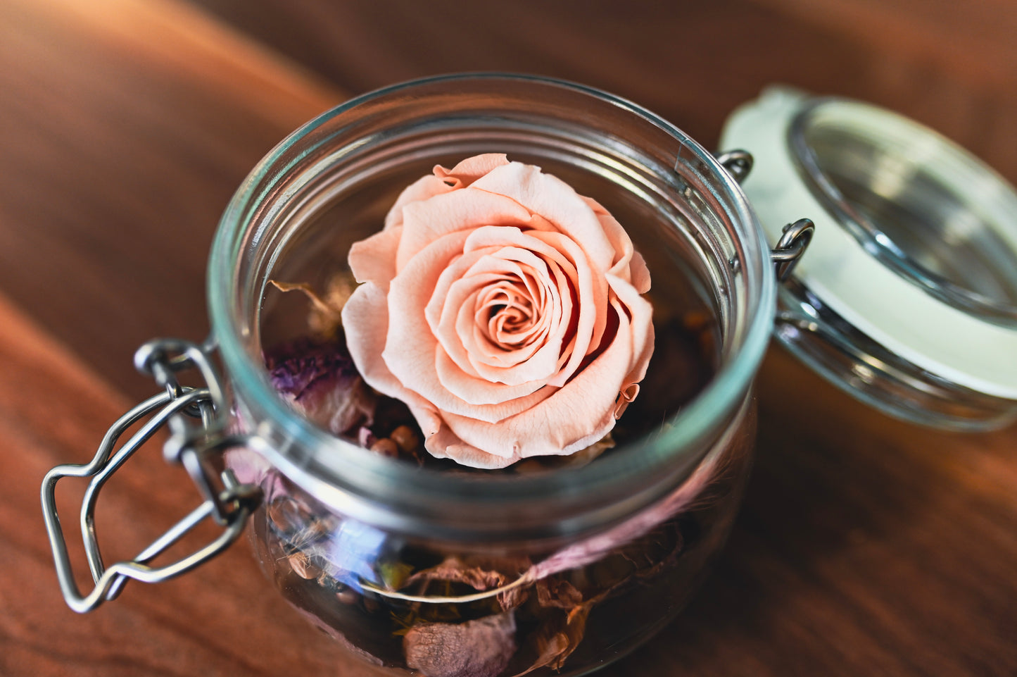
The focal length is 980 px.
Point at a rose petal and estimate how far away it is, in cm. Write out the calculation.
Location: (564, 406)
Edges: (457, 459), (651, 349)
Size in the image = sqrt((651 - 457)^2 + (459 - 349)^2) = 223 px
Physical size: about 4.0 cm
Distance from the camera = focal length * physical size / size in the image = 980 * 4.0 / 223 = 17.6 cm
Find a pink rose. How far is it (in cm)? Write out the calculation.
Location: (502, 313)
Edges: (392, 208), (611, 423)
Size in the image = sqrt((611 - 392)^2 + (423 - 208)^2) = 307 px
Physical size: about 5.7 cm
Distance from the camera = focal length * physical size / size in the image = 980 * 5.7 / 307 = 18.2 cm
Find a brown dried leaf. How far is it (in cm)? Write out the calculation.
Location: (459, 575)
Edges: (410, 576), (504, 578)
Size in the image = sqrt((504 - 410)^2 + (578 - 576)^2) = 94 px
Physical size: about 1.7 cm
Distance from the camera = focal length * physical size / size in the image = 980 * 1.7 / 94 = 17.7 cm
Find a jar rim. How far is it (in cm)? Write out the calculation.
Location: (459, 485)
Edges: (226, 370), (768, 342)
Size in the image = sqrt((768 - 226)^2 + (370 - 342)^2) = 543 px
Physical size: about 8.7 cm
Distance from the camera = focal length * physical size / size in the image = 980 * 8.7 / 543 = 15.7 cm
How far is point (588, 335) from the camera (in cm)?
17.4
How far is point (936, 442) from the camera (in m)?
0.263
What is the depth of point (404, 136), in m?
0.214
